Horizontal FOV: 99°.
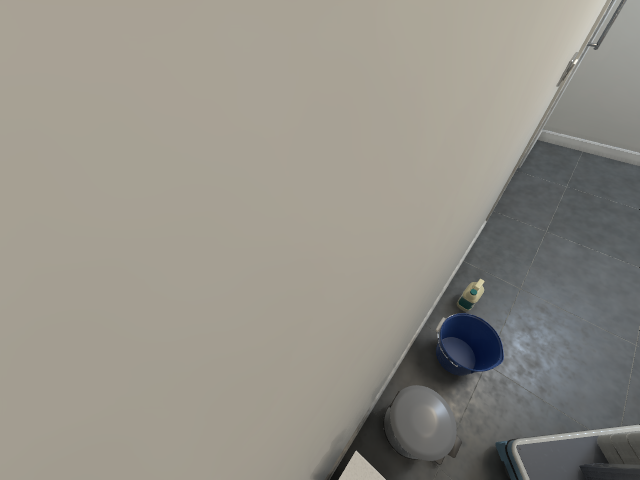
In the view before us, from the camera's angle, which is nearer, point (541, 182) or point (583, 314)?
point (583, 314)

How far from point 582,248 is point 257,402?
8.226ft

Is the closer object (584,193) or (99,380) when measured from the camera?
(99,380)

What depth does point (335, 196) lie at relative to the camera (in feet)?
0.363

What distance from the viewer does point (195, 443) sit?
0.115 metres

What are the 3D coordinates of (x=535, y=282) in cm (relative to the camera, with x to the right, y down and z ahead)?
(137.8, 27.2, 175.9)

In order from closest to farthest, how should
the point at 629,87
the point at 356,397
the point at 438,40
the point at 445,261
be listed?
the point at 438,40, the point at 356,397, the point at 445,261, the point at 629,87

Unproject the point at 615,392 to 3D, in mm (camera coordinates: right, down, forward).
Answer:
(1470, 759, 1369)

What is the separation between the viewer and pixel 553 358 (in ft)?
4.880

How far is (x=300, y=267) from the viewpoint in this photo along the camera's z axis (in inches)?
4.55

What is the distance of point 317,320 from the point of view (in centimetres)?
16.3

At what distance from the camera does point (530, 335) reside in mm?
1570

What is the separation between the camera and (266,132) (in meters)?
0.068

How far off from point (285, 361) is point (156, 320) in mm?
99

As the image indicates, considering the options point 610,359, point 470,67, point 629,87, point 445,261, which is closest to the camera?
point 470,67

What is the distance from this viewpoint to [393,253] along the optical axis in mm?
235

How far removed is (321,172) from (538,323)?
2.041 m

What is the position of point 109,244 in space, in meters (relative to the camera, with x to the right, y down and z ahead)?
(-0.040, 0.001, 0.052)

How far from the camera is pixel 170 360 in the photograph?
0.080 meters

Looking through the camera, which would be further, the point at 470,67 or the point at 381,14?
the point at 470,67

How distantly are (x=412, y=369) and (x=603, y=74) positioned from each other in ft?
8.601

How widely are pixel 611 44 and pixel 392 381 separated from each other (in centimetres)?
278.5

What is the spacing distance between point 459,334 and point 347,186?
1.740 meters
